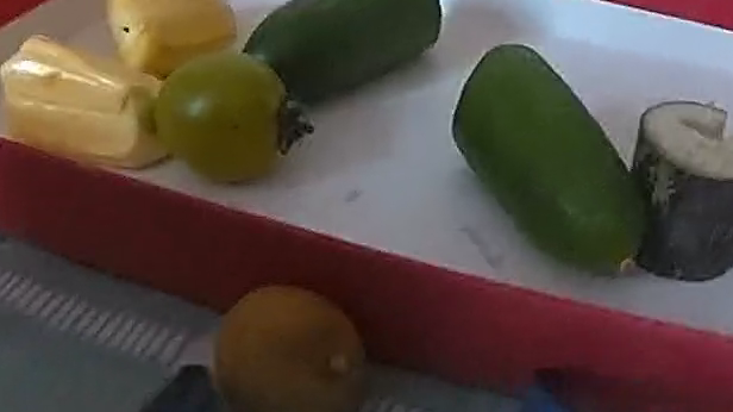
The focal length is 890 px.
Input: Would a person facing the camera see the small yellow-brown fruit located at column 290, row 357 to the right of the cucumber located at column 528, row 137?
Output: yes
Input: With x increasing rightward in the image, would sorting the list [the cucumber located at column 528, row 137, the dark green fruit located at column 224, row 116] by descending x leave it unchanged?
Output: yes
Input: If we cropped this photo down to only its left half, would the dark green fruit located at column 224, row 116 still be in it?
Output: yes
